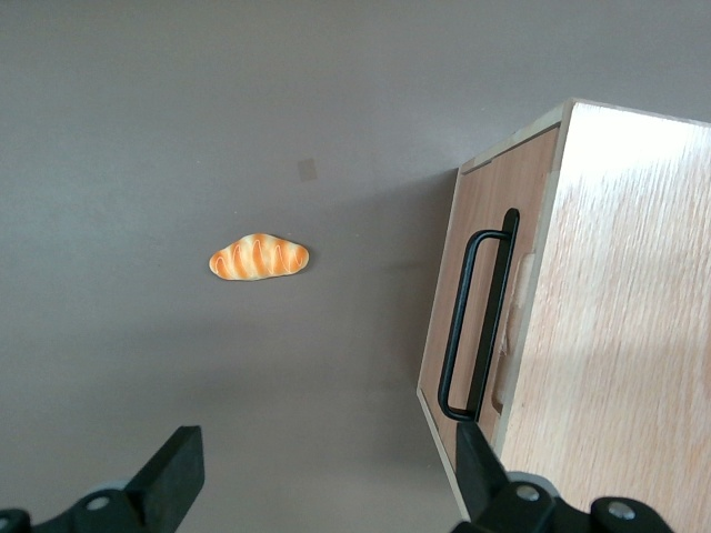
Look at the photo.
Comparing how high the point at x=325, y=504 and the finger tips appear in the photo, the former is lower.
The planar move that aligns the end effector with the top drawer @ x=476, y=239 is 4.4in right and 1.8in up.
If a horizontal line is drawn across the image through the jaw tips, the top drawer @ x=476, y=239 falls above it.
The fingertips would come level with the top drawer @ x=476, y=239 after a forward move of 8.1in.
